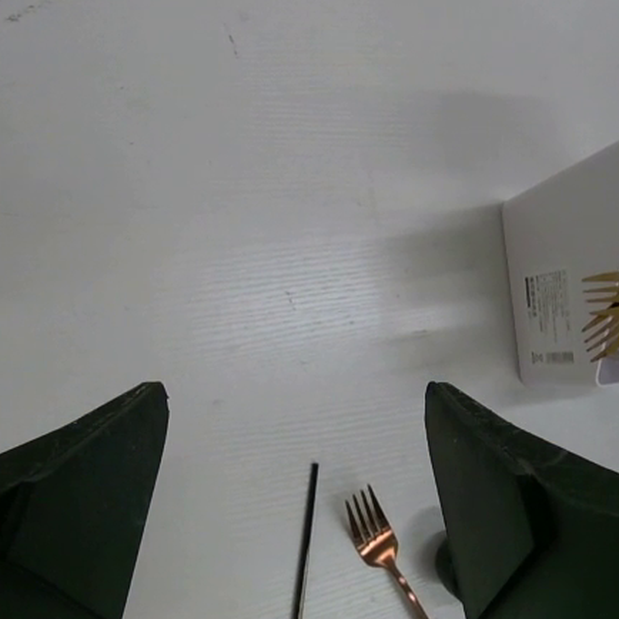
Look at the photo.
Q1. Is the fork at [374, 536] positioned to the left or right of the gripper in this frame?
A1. right

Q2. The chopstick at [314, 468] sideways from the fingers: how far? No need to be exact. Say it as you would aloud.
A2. right seven millimetres

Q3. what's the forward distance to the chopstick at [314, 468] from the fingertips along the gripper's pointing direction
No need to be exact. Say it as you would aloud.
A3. seventy-six millimetres

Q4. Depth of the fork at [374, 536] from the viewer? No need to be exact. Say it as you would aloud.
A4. three hundred sixty millimetres

